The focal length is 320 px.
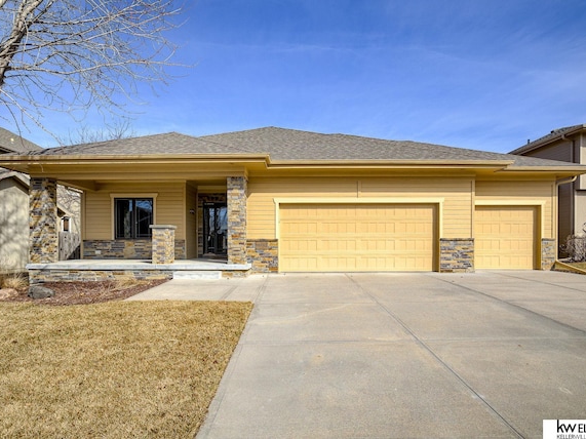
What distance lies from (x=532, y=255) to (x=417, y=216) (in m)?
4.32

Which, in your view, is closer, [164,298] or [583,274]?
[164,298]

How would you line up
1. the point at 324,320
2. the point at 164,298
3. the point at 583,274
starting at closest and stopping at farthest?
the point at 324,320 → the point at 164,298 → the point at 583,274

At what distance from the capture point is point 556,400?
281 cm

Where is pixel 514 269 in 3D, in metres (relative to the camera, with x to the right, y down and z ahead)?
(7.40, 1.66, 10.72)

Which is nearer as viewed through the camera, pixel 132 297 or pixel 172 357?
pixel 172 357

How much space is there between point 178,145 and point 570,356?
9.55 m

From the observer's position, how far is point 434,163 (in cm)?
944

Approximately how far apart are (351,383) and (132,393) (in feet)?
6.68

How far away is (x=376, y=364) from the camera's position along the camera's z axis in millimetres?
3523

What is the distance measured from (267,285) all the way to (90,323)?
402 cm

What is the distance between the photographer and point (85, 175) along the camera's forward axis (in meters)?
9.32

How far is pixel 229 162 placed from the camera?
8.61 m

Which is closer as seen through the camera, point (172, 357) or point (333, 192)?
point (172, 357)

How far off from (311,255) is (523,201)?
289 inches

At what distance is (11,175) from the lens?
11462 mm

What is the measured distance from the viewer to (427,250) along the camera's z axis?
1012 centimetres

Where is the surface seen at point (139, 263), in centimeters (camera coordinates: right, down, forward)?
(-466, 132, 952)

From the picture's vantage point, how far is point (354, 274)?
9.65 meters

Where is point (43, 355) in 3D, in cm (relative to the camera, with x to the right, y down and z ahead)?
(-293, 160, 368)

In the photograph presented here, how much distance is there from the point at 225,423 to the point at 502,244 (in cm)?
1119

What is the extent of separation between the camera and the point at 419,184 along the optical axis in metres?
10.1

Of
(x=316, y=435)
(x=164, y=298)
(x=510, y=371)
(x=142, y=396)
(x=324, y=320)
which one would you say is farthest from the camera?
(x=164, y=298)
